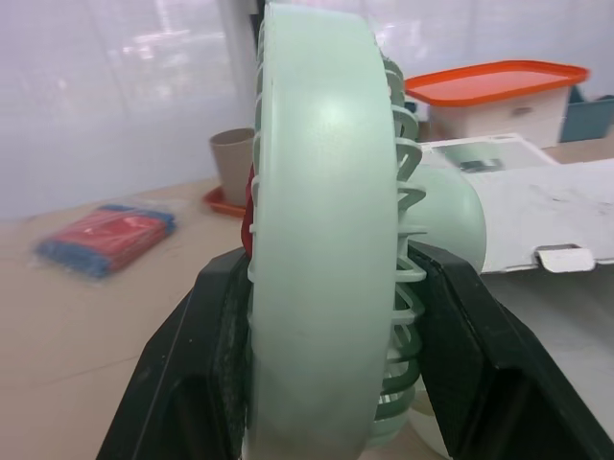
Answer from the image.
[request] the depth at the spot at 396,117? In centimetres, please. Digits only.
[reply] 7.7
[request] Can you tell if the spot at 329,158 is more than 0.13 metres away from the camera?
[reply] no
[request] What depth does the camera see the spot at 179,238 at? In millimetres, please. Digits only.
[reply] 498
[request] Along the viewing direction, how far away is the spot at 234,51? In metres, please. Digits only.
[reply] 0.707
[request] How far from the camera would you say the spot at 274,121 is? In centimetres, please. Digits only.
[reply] 6.4
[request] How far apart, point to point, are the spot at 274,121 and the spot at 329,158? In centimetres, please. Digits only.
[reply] 1.1
